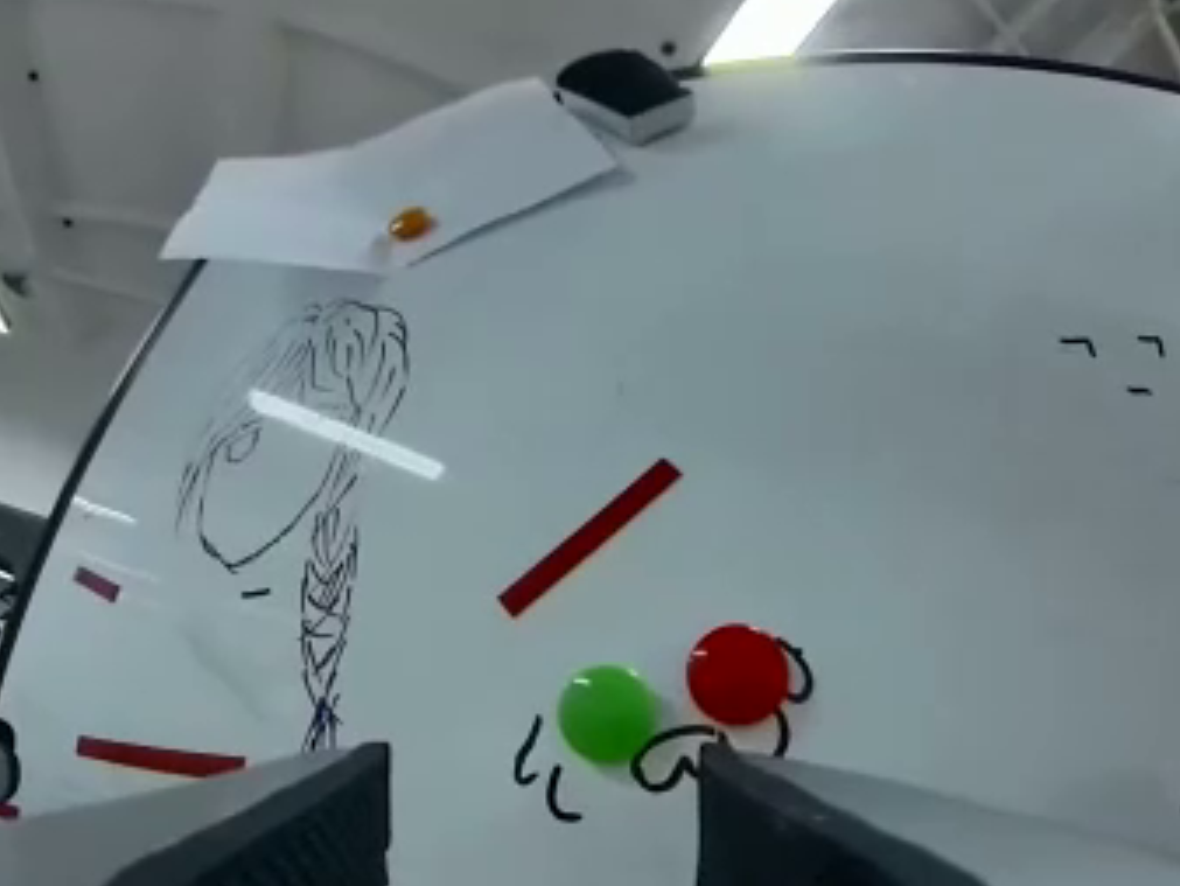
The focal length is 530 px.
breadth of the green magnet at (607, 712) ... 3.1 centimetres
